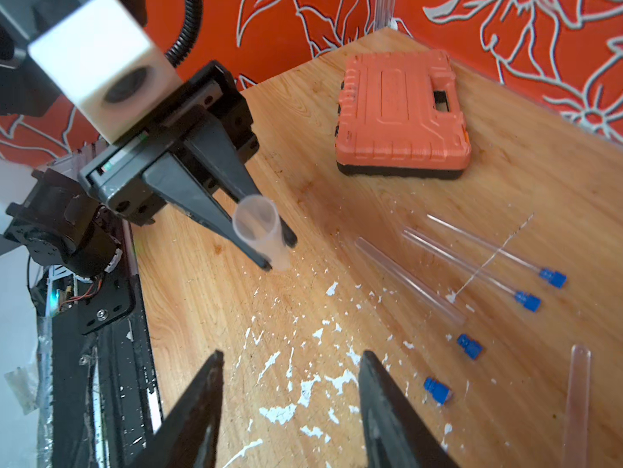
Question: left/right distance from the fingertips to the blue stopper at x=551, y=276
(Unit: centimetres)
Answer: 29.9 cm right.

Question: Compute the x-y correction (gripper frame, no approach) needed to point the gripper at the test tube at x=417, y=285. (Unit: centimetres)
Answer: It's 15.1 cm right and 15.4 cm down in the gripper's frame.

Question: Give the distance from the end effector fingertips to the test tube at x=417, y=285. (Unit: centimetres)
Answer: It's 30.3 cm.

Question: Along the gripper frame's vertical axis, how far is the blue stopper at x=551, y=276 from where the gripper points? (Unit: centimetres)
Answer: Move 13.3 cm down.

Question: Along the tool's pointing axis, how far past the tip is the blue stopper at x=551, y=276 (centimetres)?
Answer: 20.4 cm from the fingertips.

